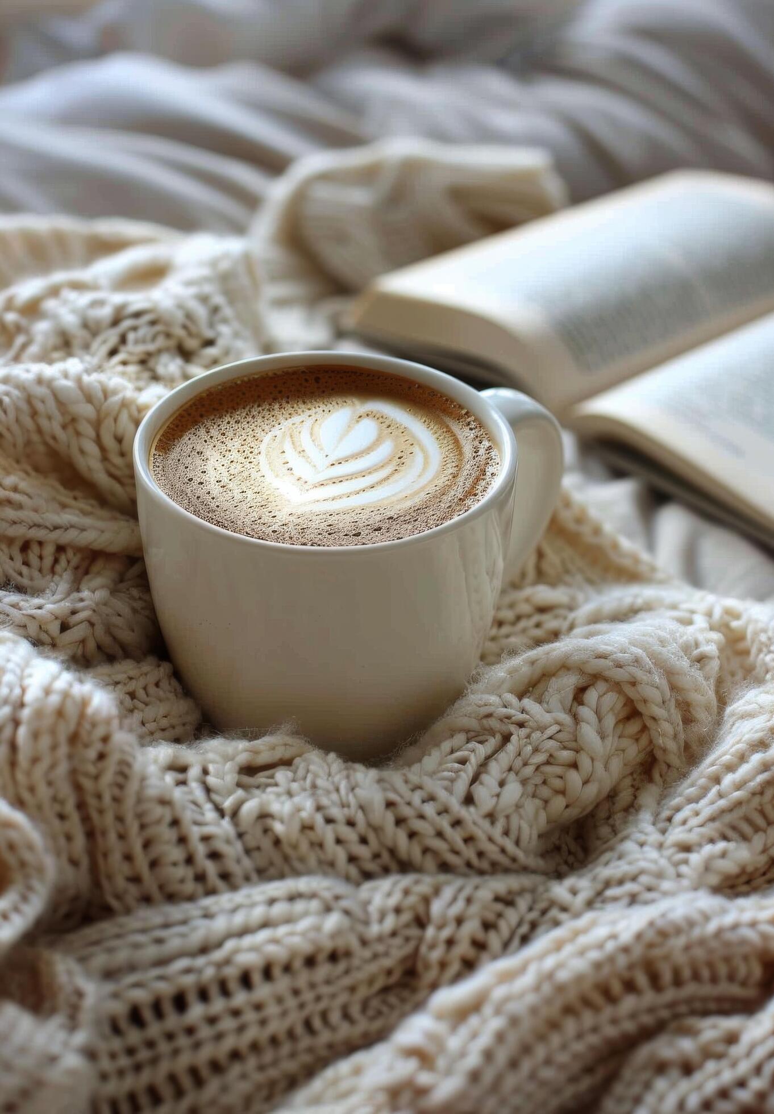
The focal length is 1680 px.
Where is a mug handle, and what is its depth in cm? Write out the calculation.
Position in the image: (530, 469)
Opposite edges: (517, 572), (528, 395)
Apparent span = sqrt((528 - 517)**2 + (572 - 395)**2) = 177 px
Actual span ~ 4.9 cm
Distance = focal length * actual span / apparent span = 1680 * 4.9 / 177 = 46.5 cm
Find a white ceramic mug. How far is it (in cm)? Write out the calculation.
Position in the image: (344, 596)
Opposite edges: (174, 660), (558, 489)
Apparent span = sqrt((558 - 174)**2 + (660 - 489)**2) = 420 px
Actual span ~ 10.2 cm
Distance = focal length * actual span / apparent span = 1680 * 10.2 / 420 = 40.8 cm
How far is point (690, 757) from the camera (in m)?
0.44
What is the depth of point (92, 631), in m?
0.43
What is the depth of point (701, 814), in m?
0.41
